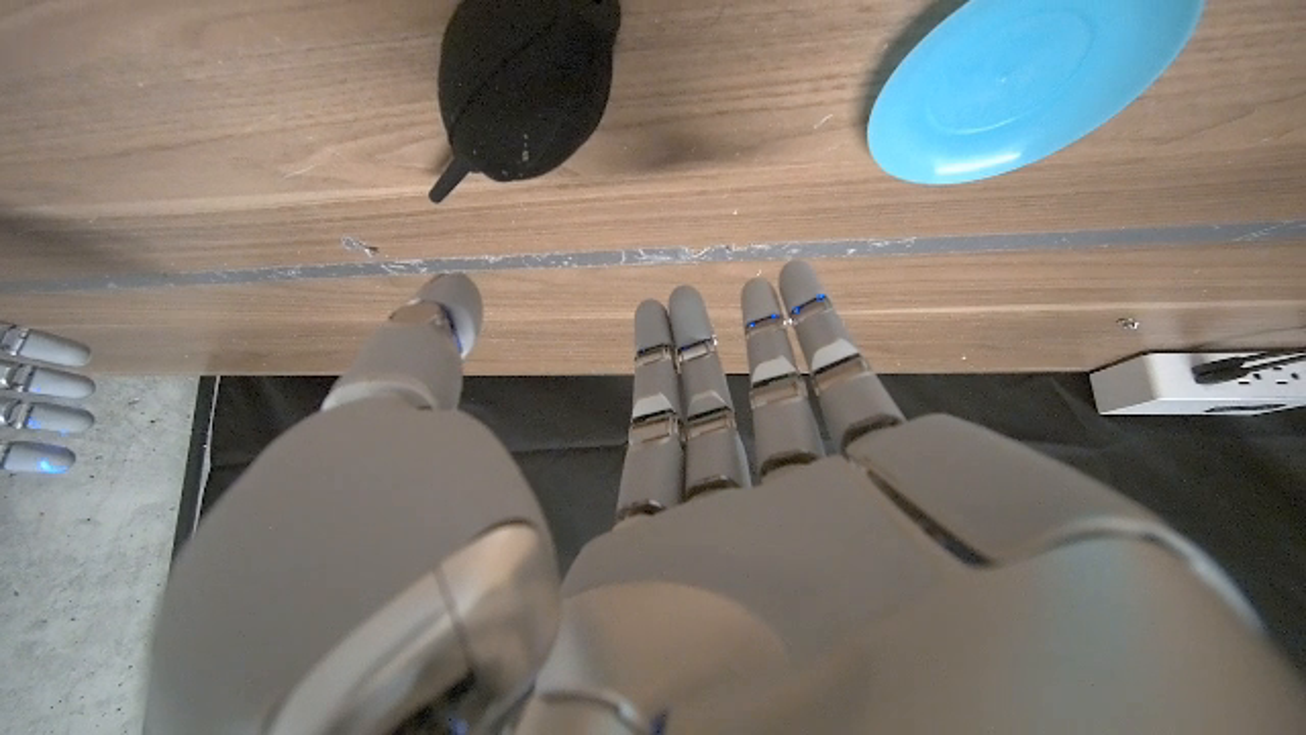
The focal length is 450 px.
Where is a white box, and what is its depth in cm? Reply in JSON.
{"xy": [1147, 384], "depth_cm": 42.9}
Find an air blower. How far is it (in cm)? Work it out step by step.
Location: (527, 82)
Opposite edges: (440, 96), (605, 107)
Apparent size = √((605 - 440)² + (107 - 96)²) = 165 px
True size ≈ 5.3 cm
Distance = focal length × true size / apparent size = 450 × 5.3 / 165 = 14.5 cm
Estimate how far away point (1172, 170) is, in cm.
22.1
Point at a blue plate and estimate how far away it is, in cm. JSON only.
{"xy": [1021, 76], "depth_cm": 17.4}
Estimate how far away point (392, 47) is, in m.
0.17
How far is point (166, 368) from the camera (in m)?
0.59
